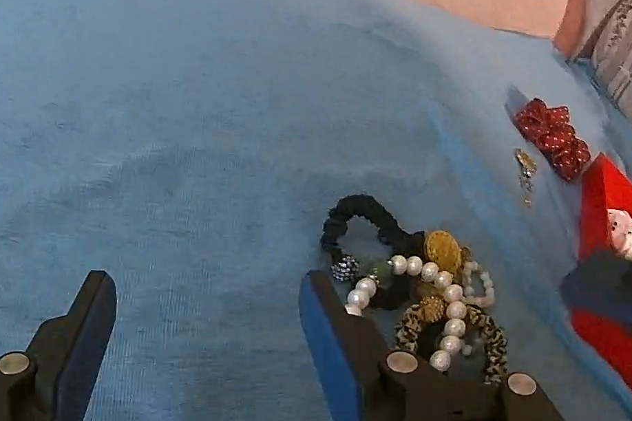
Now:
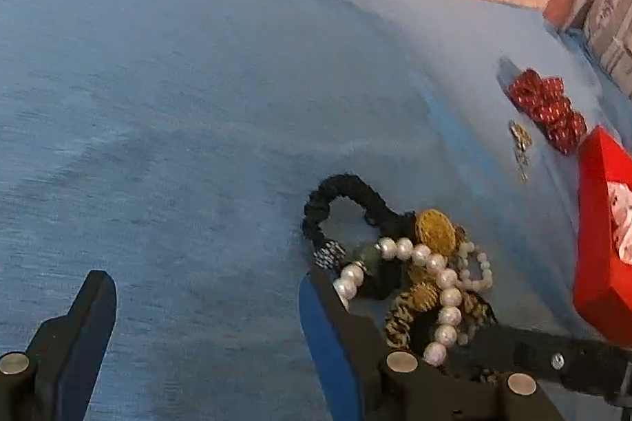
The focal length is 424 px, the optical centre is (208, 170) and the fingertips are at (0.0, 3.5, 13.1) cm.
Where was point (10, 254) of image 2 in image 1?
[51, 257]
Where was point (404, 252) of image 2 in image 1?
[414, 268]
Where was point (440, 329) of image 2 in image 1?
[446, 338]
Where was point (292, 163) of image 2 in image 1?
[312, 182]
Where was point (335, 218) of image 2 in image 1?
[352, 235]
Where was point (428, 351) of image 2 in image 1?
[434, 358]
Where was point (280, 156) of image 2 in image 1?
[301, 175]
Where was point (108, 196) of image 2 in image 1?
[142, 207]
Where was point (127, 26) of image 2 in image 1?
[160, 46]
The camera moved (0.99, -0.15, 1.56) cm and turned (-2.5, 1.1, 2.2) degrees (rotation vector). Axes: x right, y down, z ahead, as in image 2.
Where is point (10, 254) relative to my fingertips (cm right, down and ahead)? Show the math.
Same point in image 1: (51, 257)
Lens distortion: too large to triangulate
Depth by eye ≈ 14.9 cm
Right of the camera ≈ -7.7 cm
Down from the camera ≈ 3.2 cm
From the fingertips = (right, down, depth) - fingertips = (-7.7, 3.2, 14.9) - (0.0, 3.5, 13.1) = (-7.7, -0.3, 1.8) cm
Would closing now pinch that exact spot? no
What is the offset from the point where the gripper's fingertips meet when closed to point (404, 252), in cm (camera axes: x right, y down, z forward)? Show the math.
Same point in image 1: (414, 268)
Lens distortion: too large to triangulate
Depth by eye ≈ 17.3 cm
Right of the camera ≈ 8.8 cm
Down from the camera ≈ 3.7 cm
From the fingertips = (right, down, depth) - fingertips = (8.8, 3.7, 17.3) - (0.0, 3.5, 13.1) = (8.8, 0.2, 4.2) cm
Would closing now pinch that exact spot? no
